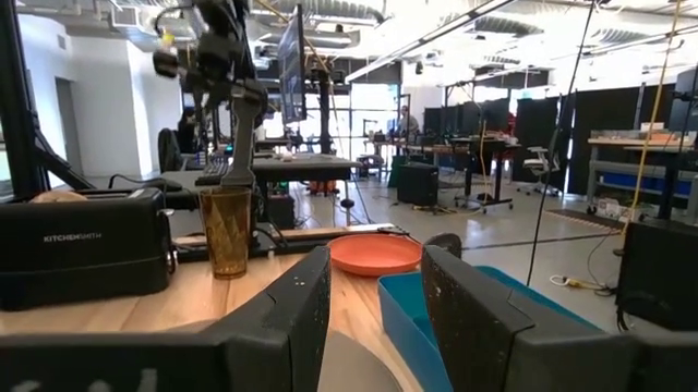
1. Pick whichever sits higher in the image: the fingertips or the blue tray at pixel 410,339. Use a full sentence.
In the image, the fingertips appear higher than the blue tray at pixel 410,339.
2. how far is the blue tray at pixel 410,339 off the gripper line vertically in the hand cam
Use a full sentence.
From the hand camera's perspective, the blue tray at pixel 410,339 is offset from the gripper centerline by 22.5 cm down.
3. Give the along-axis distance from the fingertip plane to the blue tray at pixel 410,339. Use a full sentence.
Measured along the approach axis, the fingertips are short of the blue tray at pixel 410,339 by 21.3 cm.
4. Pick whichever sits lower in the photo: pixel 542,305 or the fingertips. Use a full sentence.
In the photo, pixel 542,305 appears lower than the fingertips.
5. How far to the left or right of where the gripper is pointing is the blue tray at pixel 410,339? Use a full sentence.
With respect to the gripper tips, the lateral displacement of the blue tray at pixel 410,339 is 6.0 cm to the right.
